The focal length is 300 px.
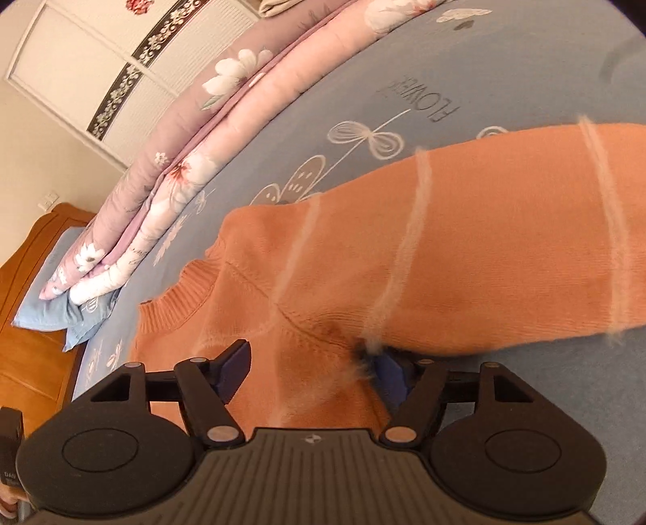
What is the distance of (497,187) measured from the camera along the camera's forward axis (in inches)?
5.77

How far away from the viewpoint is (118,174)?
2.06 metres

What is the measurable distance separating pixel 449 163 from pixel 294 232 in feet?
0.45

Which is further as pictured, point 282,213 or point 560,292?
point 282,213

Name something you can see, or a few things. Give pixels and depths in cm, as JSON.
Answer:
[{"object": "rolled quilts", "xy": [194, 162], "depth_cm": 62.6}, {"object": "blue bedsheet", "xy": [505, 81], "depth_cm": 19.5}]

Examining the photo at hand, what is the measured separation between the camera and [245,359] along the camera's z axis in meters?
0.13

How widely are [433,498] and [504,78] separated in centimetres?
32.1

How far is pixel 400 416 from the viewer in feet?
0.22

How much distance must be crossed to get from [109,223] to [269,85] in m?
0.60

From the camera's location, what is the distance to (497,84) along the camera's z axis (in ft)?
0.65

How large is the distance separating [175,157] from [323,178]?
0.51 metres

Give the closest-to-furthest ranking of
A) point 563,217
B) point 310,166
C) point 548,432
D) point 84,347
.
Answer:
point 548,432 → point 563,217 → point 310,166 → point 84,347

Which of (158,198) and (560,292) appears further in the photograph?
(158,198)

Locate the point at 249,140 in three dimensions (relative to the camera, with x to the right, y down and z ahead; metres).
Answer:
(-0.151, -0.307, 0.603)

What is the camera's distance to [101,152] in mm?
1966

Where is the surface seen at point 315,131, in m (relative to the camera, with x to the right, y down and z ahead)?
(-0.004, -0.208, 0.388)

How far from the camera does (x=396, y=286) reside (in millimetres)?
159

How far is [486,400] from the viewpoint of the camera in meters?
0.07
